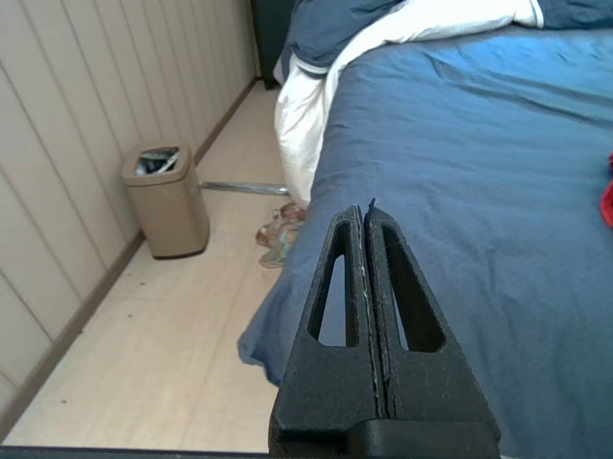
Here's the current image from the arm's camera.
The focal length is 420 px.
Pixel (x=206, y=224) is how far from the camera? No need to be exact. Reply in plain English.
The camera depth at pixel (x=206, y=224) is 122 cm.

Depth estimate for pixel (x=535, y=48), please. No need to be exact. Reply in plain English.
The distance from the camera to pixel (x=535, y=48) is 80 cm.

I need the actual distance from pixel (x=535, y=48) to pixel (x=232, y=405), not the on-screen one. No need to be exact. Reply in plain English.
A straight line from pixel (x=535, y=48) to pixel (x=232, y=405) would be 93 cm long.

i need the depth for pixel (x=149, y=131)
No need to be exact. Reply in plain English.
Pixel (x=149, y=131) is at a depth of 127 cm.

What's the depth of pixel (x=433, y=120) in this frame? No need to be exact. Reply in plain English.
The distance from the camera to pixel (x=433, y=120) comes out to 57 cm.

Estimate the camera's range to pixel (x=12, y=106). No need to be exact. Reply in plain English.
Along the camera's viewing axis, pixel (x=12, y=106) is 83 cm out.

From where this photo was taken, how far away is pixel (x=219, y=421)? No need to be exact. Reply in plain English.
The distance from the camera to pixel (x=219, y=421) is 82 cm.

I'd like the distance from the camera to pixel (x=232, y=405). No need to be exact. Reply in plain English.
The camera depth at pixel (x=232, y=405) is 84 cm.

